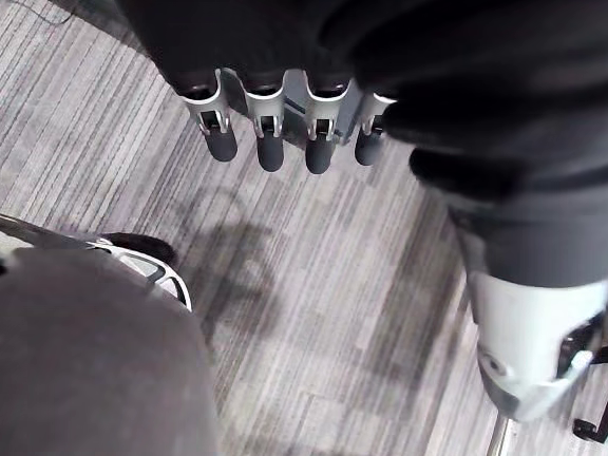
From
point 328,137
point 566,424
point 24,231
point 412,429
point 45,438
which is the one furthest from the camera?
point 566,424

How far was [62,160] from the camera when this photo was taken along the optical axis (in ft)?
1.700

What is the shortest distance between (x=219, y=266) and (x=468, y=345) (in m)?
0.619

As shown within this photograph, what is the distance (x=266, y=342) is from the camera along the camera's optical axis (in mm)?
608

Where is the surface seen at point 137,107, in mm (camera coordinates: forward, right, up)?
(556, -281, 204)

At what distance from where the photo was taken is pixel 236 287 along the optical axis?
0.596 metres

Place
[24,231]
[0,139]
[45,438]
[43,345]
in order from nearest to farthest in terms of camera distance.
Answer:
1. [45,438]
2. [43,345]
3. [24,231]
4. [0,139]

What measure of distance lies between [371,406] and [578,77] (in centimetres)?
75.5

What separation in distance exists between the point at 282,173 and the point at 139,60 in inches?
11.95

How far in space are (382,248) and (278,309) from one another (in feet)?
0.866

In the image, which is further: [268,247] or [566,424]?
[566,424]

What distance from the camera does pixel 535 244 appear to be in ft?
0.211

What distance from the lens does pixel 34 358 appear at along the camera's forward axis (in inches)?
4.59

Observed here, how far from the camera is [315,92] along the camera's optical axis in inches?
5.23

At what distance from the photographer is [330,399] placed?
644mm

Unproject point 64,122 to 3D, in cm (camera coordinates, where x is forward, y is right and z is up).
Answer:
(52.1, -37.9, 16.6)

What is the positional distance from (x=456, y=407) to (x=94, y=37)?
1041 mm

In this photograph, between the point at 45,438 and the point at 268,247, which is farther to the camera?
the point at 268,247

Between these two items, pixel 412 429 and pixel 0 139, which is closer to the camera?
pixel 0 139

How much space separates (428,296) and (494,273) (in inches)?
28.14

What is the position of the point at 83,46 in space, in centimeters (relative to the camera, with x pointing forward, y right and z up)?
(53.3, -35.5, 29.1)

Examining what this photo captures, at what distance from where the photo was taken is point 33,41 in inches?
20.06

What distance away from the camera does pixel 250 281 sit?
604 mm
